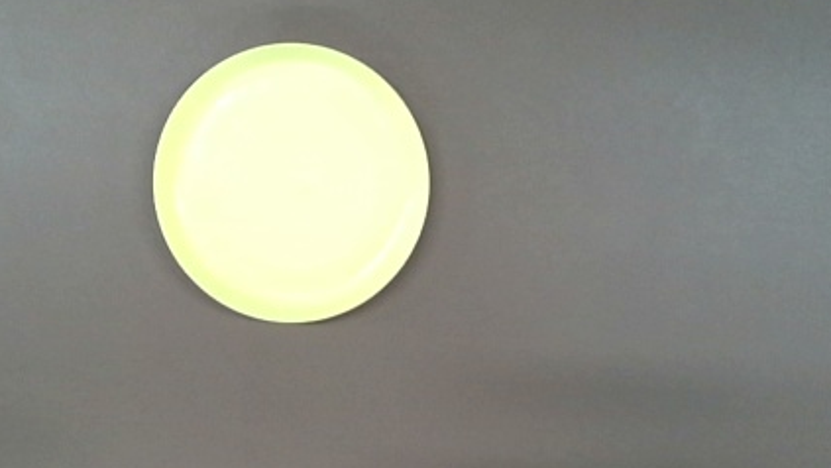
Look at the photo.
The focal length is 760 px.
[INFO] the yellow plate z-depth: 52.7 cm
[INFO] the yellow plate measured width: 18.7 cm
